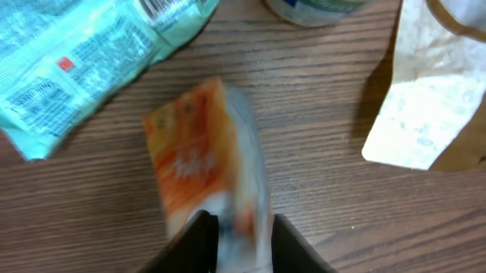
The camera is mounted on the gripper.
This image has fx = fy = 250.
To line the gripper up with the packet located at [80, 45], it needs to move 7 cm to the left.
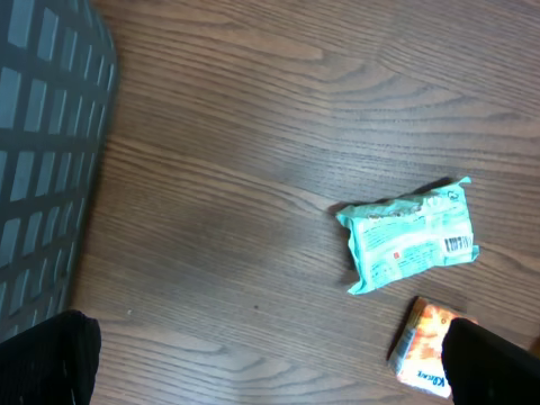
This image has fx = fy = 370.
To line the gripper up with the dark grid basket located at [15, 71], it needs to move 11 cm to the left.
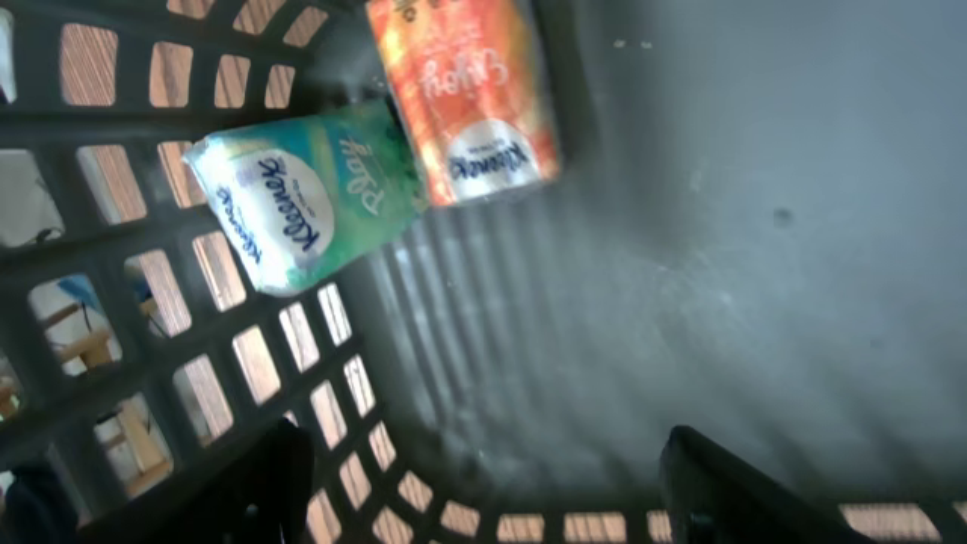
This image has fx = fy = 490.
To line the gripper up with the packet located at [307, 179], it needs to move 6 cm to the left.
